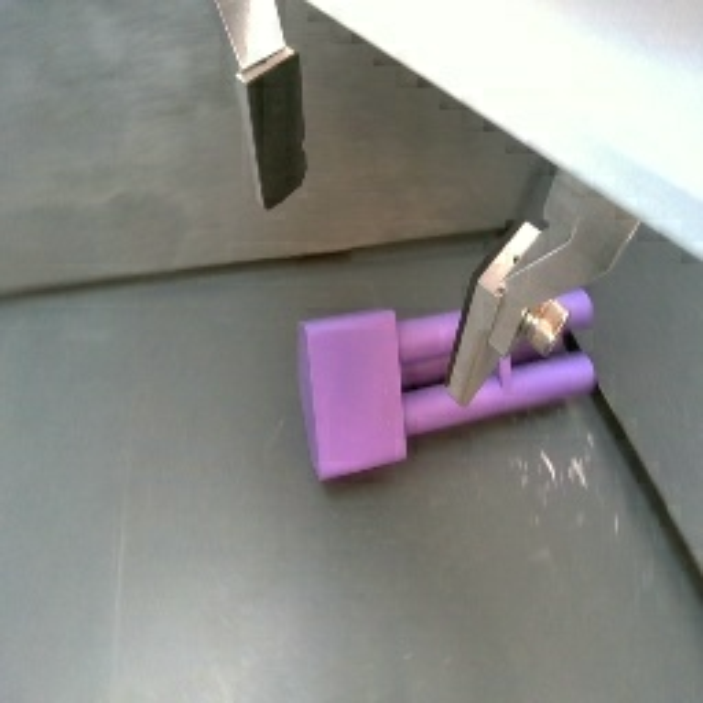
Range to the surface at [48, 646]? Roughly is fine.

The surface at [48, 646] sits about 170 millimeters away.

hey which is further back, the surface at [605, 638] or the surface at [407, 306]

My answer is the surface at [407, 306].

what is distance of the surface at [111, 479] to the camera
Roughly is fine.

The camera is 205 millimeters from the surface at [111, 479].

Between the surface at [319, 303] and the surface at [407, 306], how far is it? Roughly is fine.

It's about 55 millimeters.

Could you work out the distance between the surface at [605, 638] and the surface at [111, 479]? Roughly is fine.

~230 millimeters

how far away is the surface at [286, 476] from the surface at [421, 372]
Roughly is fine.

78 millimeters or so.

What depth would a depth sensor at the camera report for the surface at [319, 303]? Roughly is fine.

The camera is 266 millimeters from the surface at [319, 303].

